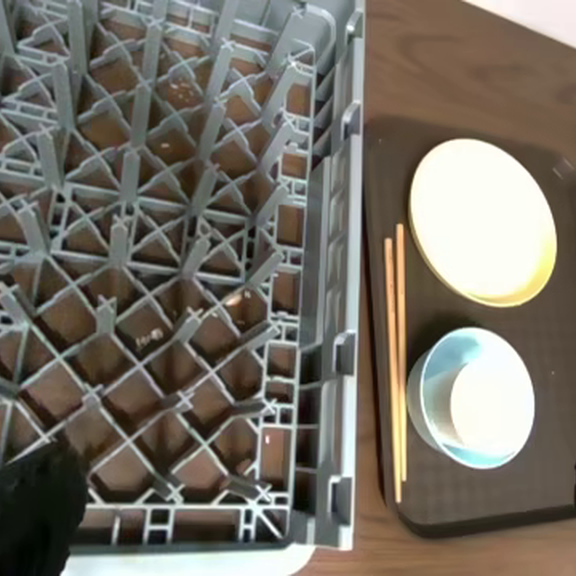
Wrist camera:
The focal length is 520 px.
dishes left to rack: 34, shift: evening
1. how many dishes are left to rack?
34 dishes
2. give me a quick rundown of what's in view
A grey plastic dish rack with a lattice base and upright pegs fills the left side. To its right, a dark tray on a wooden surface holds a pale yellow dish, a light blue round piece with something white in it, and a pair of chopsticks. A black object, probably part of the gripper, pokes in at the lower left.
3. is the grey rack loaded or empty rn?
The grey rack is empty.
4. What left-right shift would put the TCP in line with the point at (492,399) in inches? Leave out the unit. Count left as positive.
-5.1
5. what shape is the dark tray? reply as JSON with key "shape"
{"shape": "rectangular with rounded corners"}
